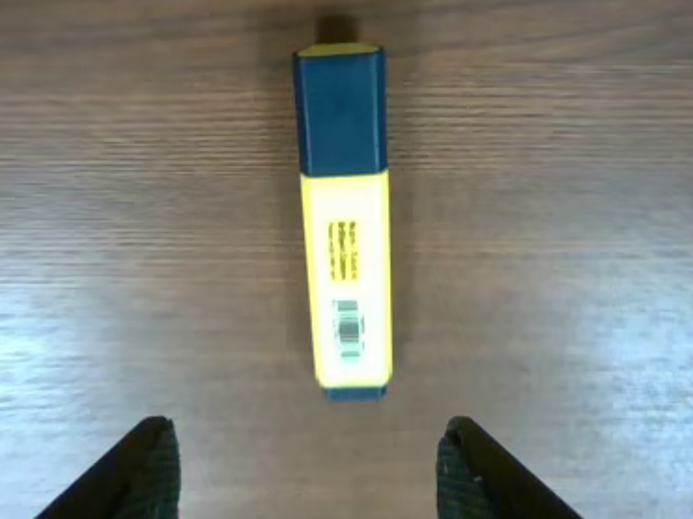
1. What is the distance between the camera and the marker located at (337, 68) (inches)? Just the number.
6.1
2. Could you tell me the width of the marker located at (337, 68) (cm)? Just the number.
2.4
